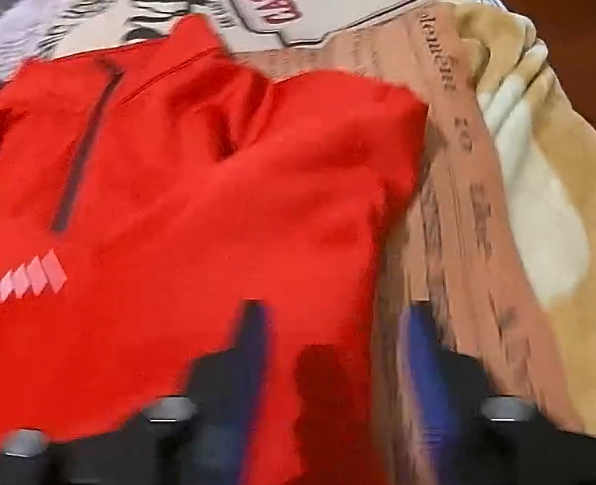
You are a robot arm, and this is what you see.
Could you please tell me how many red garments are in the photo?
There is one red garment.
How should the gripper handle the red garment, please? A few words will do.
Pinch the fabric gently, avoiding the zip.
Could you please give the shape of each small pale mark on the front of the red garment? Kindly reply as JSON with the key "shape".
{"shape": "parallelogram"}
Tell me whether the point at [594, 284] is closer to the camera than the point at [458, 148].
yes
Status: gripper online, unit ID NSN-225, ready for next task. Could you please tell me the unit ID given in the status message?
The unit ID is NSN-225.
